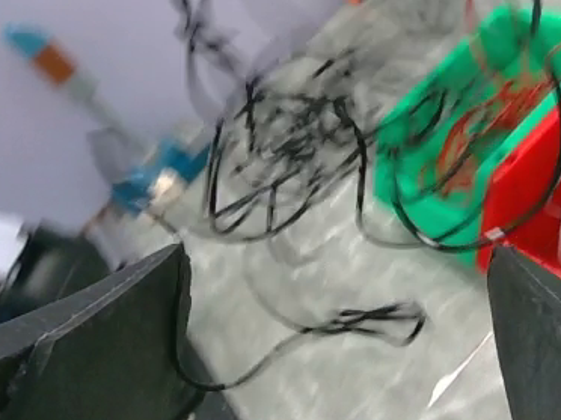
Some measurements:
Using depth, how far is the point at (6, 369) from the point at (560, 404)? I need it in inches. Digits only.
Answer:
3.1
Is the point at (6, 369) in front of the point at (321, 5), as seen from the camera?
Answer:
Yes
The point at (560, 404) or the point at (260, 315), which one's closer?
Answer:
point at (560, 404)
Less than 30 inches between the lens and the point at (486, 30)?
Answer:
Yes
